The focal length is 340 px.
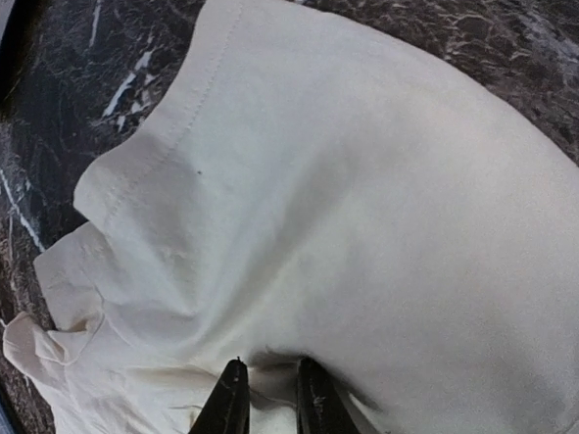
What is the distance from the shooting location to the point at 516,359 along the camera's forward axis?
0.222 ft

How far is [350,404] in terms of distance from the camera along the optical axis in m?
0.086

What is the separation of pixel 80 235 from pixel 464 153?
6.06 inches

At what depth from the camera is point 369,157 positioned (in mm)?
87

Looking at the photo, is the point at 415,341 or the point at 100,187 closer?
the point at 415,341

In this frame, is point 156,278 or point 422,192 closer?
point 422,192

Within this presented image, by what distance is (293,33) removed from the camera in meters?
0.097

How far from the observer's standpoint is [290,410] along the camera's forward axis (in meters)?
0.092

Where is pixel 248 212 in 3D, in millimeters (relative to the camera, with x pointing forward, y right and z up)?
(101, -12, 1)

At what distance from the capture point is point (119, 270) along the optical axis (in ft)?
0.403

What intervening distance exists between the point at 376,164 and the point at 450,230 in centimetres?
2.6

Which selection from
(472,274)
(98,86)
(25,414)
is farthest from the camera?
(25,414)

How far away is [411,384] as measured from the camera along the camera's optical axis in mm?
79

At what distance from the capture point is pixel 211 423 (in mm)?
64

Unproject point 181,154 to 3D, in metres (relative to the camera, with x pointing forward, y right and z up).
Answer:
(0.113, -0.038, 0.022)

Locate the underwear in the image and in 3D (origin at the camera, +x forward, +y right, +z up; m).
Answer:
(360, 201), at (0.088, 0.019, 0.004)

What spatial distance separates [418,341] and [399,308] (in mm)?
11
